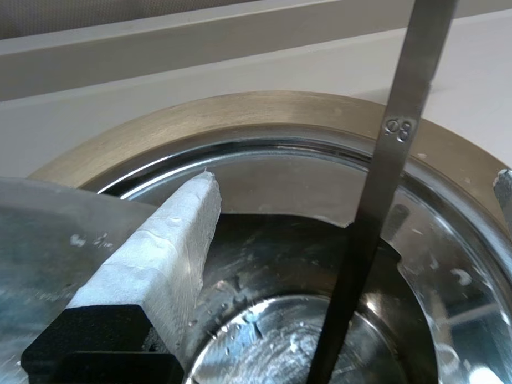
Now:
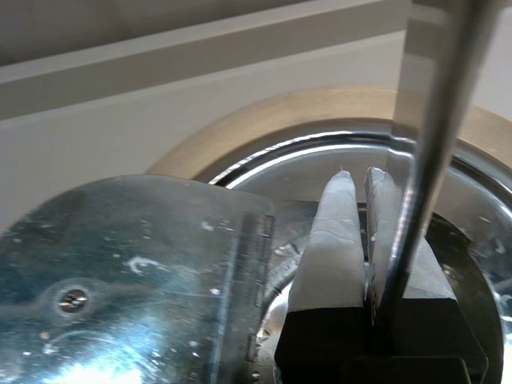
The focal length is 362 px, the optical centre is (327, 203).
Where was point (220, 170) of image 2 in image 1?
[111, 179]
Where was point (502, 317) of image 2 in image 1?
[436, 345]
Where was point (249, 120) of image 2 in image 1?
[152, 126]
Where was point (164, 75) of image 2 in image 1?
[62, 80]
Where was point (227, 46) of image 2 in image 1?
[136, 49]
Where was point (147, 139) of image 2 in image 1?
[31, 150]
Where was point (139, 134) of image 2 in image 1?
[22, 145]
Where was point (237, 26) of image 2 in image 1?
[147, 28]
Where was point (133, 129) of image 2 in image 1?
[15, 139]
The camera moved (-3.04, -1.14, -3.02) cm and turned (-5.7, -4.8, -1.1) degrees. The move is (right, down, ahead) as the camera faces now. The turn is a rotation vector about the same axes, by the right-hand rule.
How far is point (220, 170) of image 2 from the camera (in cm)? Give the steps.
Same point in image 1: (111, 179)
Lens distortion: small
With the camera's turn undone = (111, 179) rotated by (5.7, 4.8, 1.1) degrees = (149, 141)
Shift in x = 149 − 220 = -71 px
Pixels from centre = 149 − 327 = -178 px
Depth = (focal length × move right − pixels from centre × move ahead) / shift = (362 × (-3.04) − (-178) × (-3.02)) / (-71) = (-1100.48 − 537.56) / (-71) = -1638.04 / (-71) = 23.1 cm
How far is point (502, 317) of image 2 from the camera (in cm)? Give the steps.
Same point in image 1: (436, 345)
Lens distortion: small
With the camera's turn undone = (436, 345) rotated by (5.7, 4.8, 1.1) degrees = (463, 311)
Shift in x = 463 − 502 = -39 px
Pixels from centre = 463 − 327 = 136 px
Depth = (focal length × move right − pixels from centre × move ahead) / shift = (362 × (-3.04) − 136 × (-3.02)) / (-39) = (-1100.48 − (-410.72)) / (-39) = -689.76 / (-39) = 17.7 cm
